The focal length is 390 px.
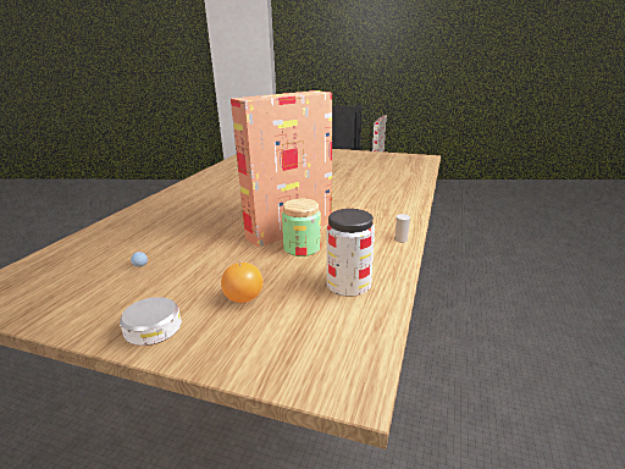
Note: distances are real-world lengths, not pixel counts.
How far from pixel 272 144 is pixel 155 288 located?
1.182 feet

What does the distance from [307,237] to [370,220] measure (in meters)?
0.194

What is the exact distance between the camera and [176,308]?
614 mm

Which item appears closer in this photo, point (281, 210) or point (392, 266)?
point (392, 266)

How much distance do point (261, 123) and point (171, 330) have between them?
1.381ft

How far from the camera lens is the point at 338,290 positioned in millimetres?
686

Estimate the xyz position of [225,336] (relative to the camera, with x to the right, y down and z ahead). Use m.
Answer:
(-0.134, 0.156, 0.601)

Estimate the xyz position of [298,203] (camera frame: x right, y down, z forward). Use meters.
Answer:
(-0.029, -0.065, 0.824)

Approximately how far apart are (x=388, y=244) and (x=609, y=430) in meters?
1.075

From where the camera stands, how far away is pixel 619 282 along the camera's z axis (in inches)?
80.35

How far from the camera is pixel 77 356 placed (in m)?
0.578

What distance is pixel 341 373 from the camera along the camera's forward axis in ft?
1.729

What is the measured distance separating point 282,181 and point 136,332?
0.428 meters

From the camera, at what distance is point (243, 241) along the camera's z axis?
90.3cm

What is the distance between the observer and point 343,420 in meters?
0.457

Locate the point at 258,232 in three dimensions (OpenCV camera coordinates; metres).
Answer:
(-0.118, -0.004, 0.859)

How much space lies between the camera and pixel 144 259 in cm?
79.3

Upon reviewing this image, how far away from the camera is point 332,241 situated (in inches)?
25.84

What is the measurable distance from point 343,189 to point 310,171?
0.340m
